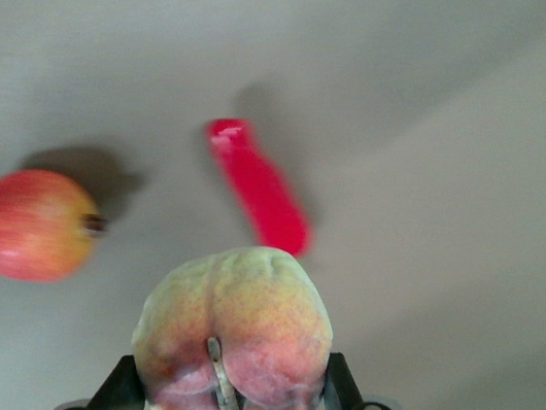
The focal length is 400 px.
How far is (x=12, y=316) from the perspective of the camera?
0.34 m

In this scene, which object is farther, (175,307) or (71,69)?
(71,69)

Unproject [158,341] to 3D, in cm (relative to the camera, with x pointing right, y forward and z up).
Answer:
(-4.0, 13.5, -4.7)

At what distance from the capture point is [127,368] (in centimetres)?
13.7

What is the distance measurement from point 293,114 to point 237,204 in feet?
0.27

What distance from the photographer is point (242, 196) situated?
0.29 metres

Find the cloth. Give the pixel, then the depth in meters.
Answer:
[262,186], 0.286 meters

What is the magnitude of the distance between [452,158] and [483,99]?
4.7cm

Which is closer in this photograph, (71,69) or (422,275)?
(71,69)

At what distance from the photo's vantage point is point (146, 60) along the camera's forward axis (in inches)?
9.92

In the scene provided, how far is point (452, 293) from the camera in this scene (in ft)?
1.29

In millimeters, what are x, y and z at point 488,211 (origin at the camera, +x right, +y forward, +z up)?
(184, 345, -6)

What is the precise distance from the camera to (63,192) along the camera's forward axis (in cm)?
24.6

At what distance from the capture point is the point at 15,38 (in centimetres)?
23.7

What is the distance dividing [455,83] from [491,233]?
14.9cm

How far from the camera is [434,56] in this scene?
27.2 centimetres

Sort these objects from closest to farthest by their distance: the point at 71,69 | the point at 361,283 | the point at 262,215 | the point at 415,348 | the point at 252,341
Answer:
the point at 252,341
the point at 71,69
the point at 262,215
the point at 361,283
the point at 415,348

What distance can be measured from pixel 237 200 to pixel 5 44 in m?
0.18
